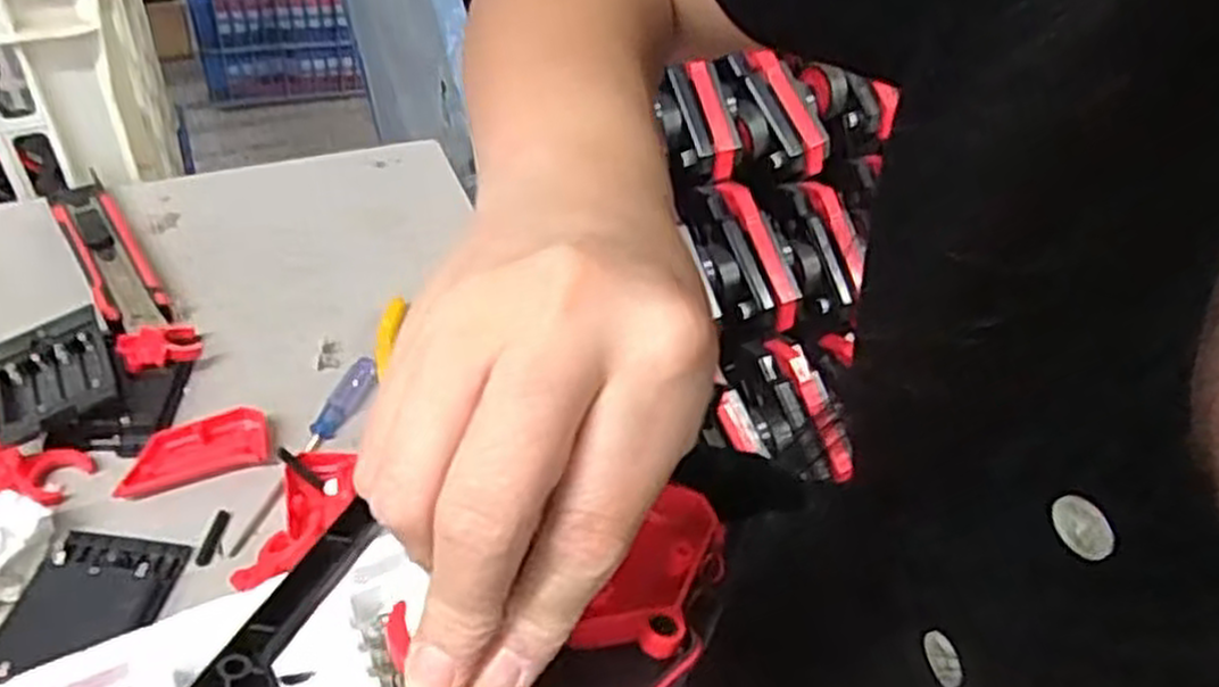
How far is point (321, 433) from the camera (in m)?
0.43
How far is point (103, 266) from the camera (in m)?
0.51
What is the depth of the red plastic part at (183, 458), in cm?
42.6
